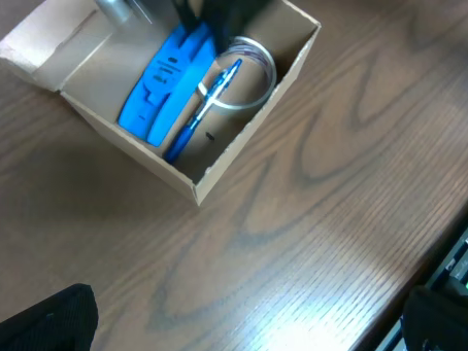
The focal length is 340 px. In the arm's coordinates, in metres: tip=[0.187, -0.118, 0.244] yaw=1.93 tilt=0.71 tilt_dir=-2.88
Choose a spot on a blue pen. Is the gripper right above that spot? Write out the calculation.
Blue pen: at (222, 81)
Spot straight below the gripper: (223, 279)
Error right in the image ≈ -0.008 m
Error up in the image ≈ 0.208 m
Image right, in the arm's axes = (cos(yaw), sin(yaw)) = (cos(1.93), sin(1.93)) = (-0.352, 0.936)
Image up, in the arm's axes = (-sin(yaw), cos(yaw)) = (-0.936, -0.352)
Move = error right × image right + error up × image up = -0.008 × (-0.352, 0.936) + 0.208 × (-0.936, -0.352) = (-0.192, -0.081) m
New position = tip + move = (0.187, -0.118) + (-0.192, -0.081) = (-0.005, -0.199) m
Distance to move = √((-0.192)² + (-0.081)²) = 0.208 m
Lined up (within 0.02 m)? 0.208 ≥ 0.02, so no
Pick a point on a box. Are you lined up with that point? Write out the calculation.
Box: at (77, 56)
Spot straight below the gripper: (223, 279)
Error right in the image ≈ -0.176 m
Error up in the image ≈ 0.246 m
Image right, in the arm's axes = (cos(yaw), sin(yaw)) = (cos(1.93), sin(1.93)) = (-0.352, 0.936)
Image up, in the arm's axes = (-sin(yaw), cos(yaw)) = (-0.936, -0.352)
Move = error right × image right + error up × image up = -0.176 × (-0.352, 0.936) + 0.246 × (-0.936, -0.352) = (-0.168, -0.251) m
New position = tip + move = (0.187, -0.118) + (-0.168, -0.251) = (0.019, -0.369) m
Distance to move = √((-0.168)² + (-0.251)²) = 0.302 m
Lined up (within 0.02 m)? 0.302 ≥ 0.02, so no
